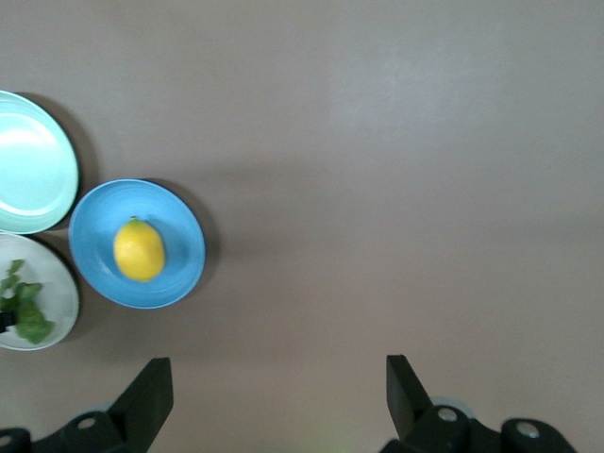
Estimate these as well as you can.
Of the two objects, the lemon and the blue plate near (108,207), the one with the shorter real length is the lemon.
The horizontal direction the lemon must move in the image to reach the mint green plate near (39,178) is left.
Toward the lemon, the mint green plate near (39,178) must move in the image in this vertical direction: down.
